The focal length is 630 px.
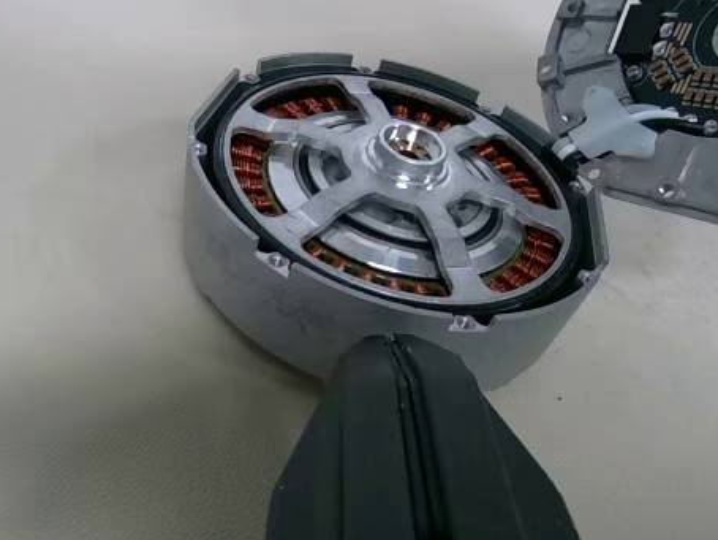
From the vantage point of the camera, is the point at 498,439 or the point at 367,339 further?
the point at 367,339

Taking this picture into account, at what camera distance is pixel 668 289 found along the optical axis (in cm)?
18.4

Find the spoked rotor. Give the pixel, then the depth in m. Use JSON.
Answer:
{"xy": [404, 193], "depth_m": 0.130}

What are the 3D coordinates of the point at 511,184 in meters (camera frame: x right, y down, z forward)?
(0.035, -0.020, 0.147)

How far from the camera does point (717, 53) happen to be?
0.440 ft

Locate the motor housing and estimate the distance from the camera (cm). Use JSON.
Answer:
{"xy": [385, 249], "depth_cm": 12.3}

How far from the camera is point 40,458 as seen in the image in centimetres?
10.3

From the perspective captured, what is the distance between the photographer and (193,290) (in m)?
0.139

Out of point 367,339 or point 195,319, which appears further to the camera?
point 195,319

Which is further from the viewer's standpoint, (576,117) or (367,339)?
(576,117)

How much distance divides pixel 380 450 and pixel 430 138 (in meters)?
0.090

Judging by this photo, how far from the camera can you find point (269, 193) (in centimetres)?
12.6

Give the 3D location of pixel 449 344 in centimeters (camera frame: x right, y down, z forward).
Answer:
(1.7, 1.4, 11.5)

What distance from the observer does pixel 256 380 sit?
12.4 cm

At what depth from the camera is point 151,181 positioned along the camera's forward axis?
161 millimetres

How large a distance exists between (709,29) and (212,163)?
10.8 cm

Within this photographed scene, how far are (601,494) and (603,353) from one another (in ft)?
0.134

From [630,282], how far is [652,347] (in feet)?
0.081

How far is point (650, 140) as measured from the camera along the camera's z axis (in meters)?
0.140
